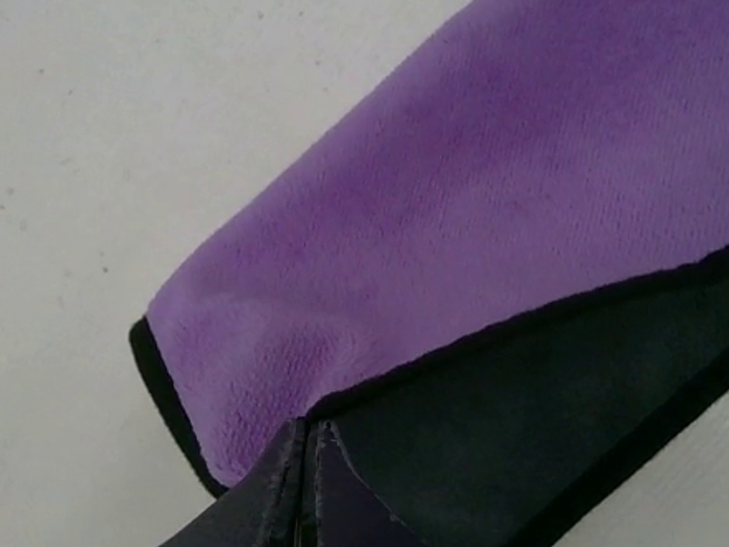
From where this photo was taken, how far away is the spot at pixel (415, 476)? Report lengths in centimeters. about 22.6 cm
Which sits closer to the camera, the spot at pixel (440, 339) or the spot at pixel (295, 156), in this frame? the spot at pixel (440, 339)
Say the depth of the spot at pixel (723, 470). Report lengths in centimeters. about 20.9 cm
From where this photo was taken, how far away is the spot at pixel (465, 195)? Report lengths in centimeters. about 21.3 cm
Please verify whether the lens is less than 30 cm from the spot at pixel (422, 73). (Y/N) Y
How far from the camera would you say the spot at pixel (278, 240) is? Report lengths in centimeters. about 21.3 cm
